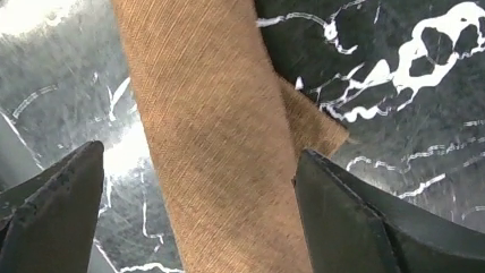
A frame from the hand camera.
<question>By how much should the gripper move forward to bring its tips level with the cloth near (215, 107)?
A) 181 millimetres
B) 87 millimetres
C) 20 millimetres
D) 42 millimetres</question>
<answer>C) 20 millimetres</answer>
